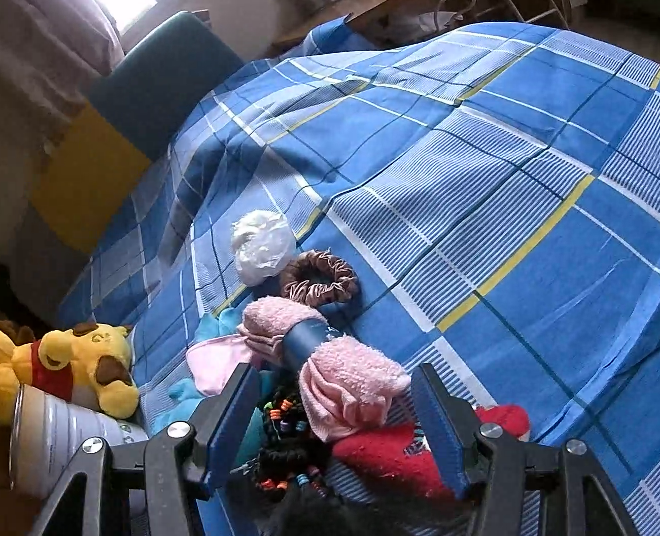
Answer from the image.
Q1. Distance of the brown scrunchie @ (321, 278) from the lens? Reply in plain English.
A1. Looks like 24.8 centimetres.

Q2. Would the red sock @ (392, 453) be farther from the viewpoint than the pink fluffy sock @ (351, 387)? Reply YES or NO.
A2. NO

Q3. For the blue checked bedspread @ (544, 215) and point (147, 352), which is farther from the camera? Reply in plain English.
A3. Point (147, 352), it's more distant.

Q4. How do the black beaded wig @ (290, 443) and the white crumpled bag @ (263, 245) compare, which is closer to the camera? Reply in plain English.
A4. Closer: the black beaded wig

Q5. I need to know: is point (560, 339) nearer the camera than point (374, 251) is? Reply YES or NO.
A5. YES

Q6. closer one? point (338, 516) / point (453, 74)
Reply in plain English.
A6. Point (338, 516), I think.

